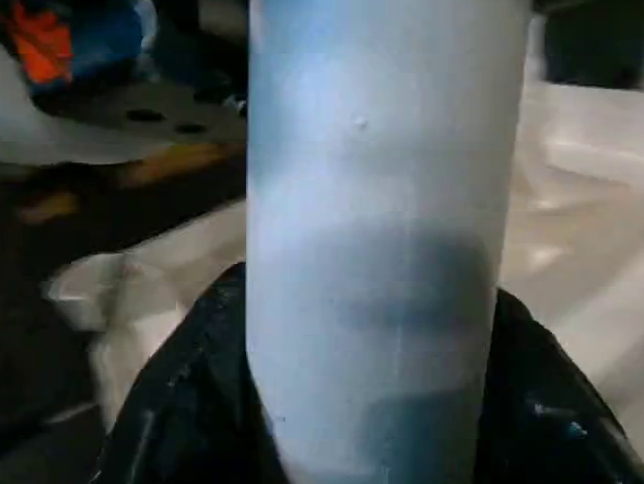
(1) Report the depth value at the surface at (399, 321). Reply in plain English.
Solution: The surface at (399, 321) is at a depth of 6.1 centimeters.
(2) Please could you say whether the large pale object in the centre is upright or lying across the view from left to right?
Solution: It appears upright in the view.
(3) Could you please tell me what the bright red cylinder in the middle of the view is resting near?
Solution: The cylinder is whitish-grey, not red.
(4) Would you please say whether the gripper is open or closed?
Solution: Open, with its dark fingers apart.
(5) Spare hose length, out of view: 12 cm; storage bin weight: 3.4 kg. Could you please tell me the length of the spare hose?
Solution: 12 cm
(6) Is it more than 3 centimeters from the camera to the spot at (383, 204)?
Solution: Yes
